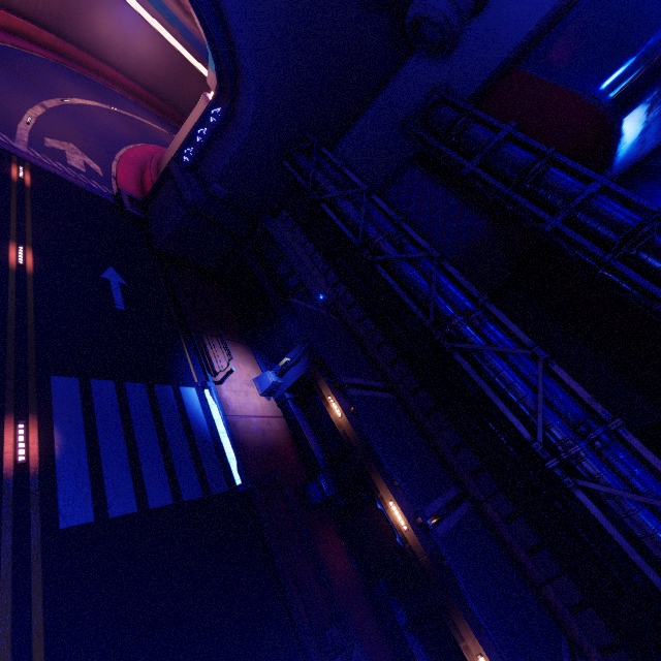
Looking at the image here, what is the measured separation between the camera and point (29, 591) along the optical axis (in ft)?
22.0

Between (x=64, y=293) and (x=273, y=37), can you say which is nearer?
(x=64, y=293)

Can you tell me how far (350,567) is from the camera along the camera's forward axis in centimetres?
1310

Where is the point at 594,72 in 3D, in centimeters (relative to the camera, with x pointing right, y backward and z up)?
(1301, -1630, 1271)

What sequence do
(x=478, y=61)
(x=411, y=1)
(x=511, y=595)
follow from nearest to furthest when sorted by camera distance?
(x=511, y=595)
(x=411, y=1)
(x=478, y=61)

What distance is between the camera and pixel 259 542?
1120cm

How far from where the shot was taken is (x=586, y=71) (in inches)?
650

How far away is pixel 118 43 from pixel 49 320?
42785mm

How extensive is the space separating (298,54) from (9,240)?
585 inches

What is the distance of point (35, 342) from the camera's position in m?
10.4

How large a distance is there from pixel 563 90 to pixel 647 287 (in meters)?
11.8

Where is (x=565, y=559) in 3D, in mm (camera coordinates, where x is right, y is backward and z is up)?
(9159, -12883, -8917)

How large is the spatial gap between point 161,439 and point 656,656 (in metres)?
15.1

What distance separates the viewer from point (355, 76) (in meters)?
17.9

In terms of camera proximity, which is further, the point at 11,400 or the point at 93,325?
the point at 93,325

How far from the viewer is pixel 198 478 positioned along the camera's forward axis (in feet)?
36.8

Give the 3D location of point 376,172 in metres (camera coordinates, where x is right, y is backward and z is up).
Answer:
(2.82, -20.25, 9.65)

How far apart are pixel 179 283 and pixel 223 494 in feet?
39.1

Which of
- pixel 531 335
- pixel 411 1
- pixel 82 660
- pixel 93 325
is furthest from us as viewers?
pixel 531 335

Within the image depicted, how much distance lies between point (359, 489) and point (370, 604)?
397cm

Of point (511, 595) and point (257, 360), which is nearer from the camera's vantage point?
point (511, 595)

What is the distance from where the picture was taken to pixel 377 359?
14609mm

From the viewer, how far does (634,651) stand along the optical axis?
11414mm
